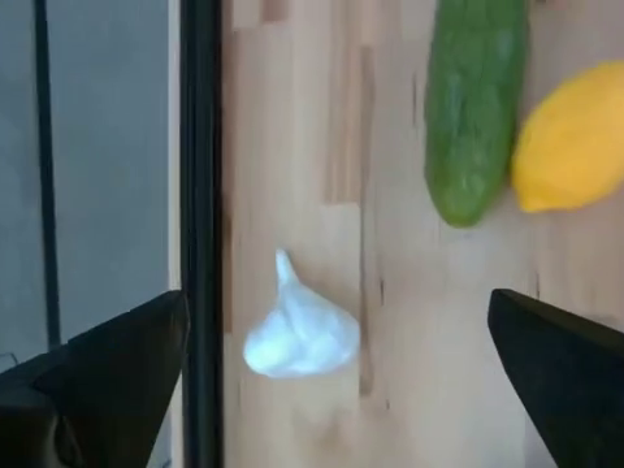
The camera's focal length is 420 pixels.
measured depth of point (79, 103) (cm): 147.7
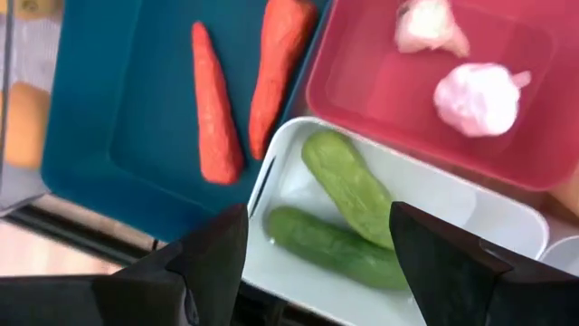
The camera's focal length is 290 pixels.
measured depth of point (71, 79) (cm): 24.4
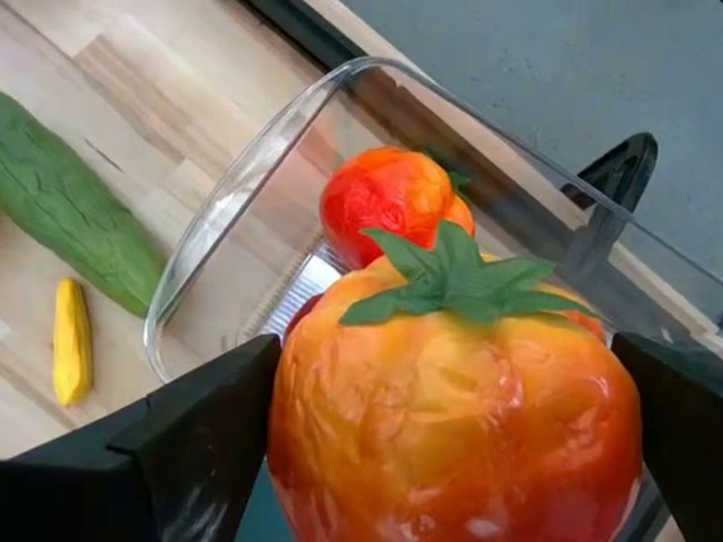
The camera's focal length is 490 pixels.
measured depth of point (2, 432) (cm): 26.9
